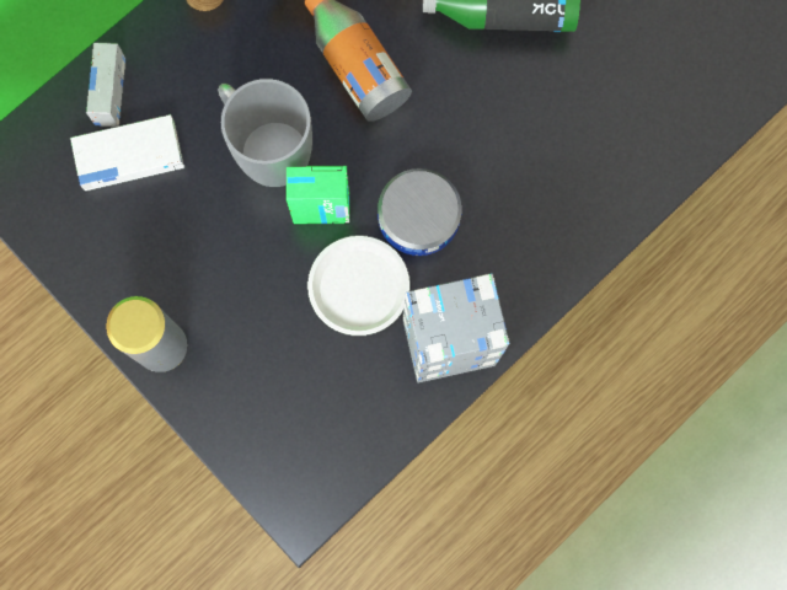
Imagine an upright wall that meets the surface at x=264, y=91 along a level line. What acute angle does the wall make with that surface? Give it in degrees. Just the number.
1

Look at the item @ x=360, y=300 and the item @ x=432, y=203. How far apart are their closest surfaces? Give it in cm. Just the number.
0.5

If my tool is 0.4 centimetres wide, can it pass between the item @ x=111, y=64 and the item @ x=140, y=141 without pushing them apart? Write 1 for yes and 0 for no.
1

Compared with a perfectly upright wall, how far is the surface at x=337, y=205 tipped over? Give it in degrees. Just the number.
0

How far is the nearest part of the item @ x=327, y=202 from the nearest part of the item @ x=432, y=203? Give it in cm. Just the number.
3.0

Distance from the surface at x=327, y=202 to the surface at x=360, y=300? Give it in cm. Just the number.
11.8

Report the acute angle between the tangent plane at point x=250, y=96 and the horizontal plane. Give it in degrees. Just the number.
89

